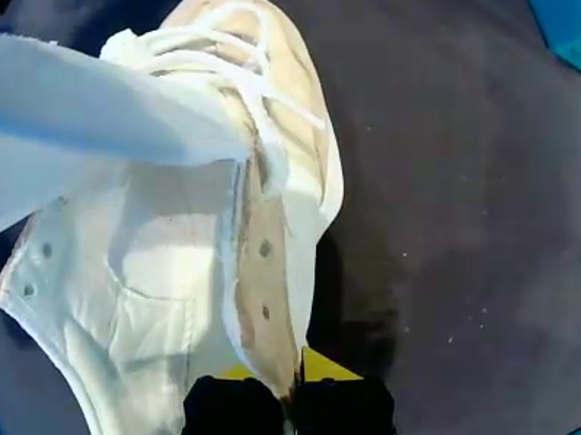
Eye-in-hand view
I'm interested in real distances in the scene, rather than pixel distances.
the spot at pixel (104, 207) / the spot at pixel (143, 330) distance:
7.7 cm
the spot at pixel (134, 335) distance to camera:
15.6 cm
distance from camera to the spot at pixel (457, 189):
18.1 cm
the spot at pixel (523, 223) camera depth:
18.0 cm
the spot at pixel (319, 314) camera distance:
17.3 cm
